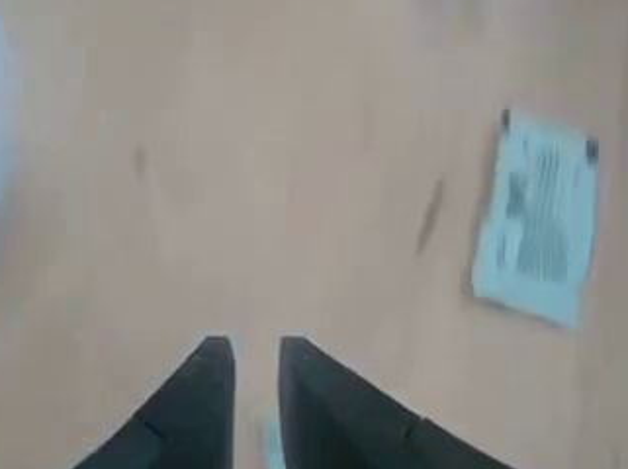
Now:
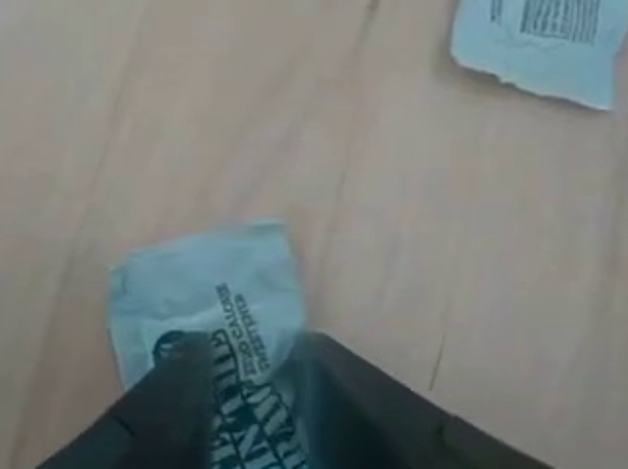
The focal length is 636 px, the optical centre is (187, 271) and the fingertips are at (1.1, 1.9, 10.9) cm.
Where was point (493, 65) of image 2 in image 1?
[500, 295]
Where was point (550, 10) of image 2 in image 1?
[535, 260]
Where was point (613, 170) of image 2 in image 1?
[579, 368]
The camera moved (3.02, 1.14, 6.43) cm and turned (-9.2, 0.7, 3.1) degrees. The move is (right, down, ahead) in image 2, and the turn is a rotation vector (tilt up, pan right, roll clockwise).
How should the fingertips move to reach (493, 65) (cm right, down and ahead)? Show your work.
Match in image 1: (500, 295)
Lens distortion: small
Corrected for the turn = (500, 295) rotated by (9.2, -0.7, -3.1) degrees = (491, 176)
Parallax in y = 176 − 65 = 111 px
Pixels from centre = 176 − 271 = -95 px
Depth = (focal length × move down − pixels from centre × move ahead) ÷ parallax = (636 × 1.14 − (-95) × 6.43) ÷ 111 = (725.04 − (-610.85)) ÷ 111 = 1335.89 ÷ 111 = 12.0 cm
Right of the camera = (x − centre x) × depth ÷ focal length = (493 − 187) × 12.0 ÷ 636 = 5.8 cm
Down from the camera = (y − centre y) × depth ÷ focal length = (65 − 271) × 12.0 ÷ 636 = -3.9 cm
Offset = (right, down, depth) − fingertips = (5.8, -3.9, 12.0) − (1.1, 1.9, 10.9) = (4.7, -5.8, 1.1) cm
Between the fingers? no
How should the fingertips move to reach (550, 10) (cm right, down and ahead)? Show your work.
Match in image 1: (535, 260)
Lens distortion: small
Corrected for the turn = (535, 260) rotated by (9.2, -0.7, -3.1) degrees = (527, 138)
Parallax in y = 138 − 10 = 128 px
Pixels from centre = 138 − 271 = -133 px
Depth = (focal length × move down − pixels from centre × move ahead) ÷ parallax = (636 × 1.14 − (-133) × 6.43) ÷ 128 = (725.04 − (-855.19)) ÷ 128 = 1580.23 ÷ 128 = 12.3 cm
Right of the camera = (x − centre x) × depth ÷ focal length = (550 − 187) × 12.3 ÷ 636 = 7.0 cm
Down from the camera = (y − centre y) × depth ÷ focal length = (10 − 271) × 12.3 ÷ 636 = -5.0 cm
Offset = (right, down, depth) − fingertips = (7.0, -5.0, 12.3) − (1.1, 1.9, 10.9) = (5.9, -6.9, 1.4) cm
Between the fingers? no
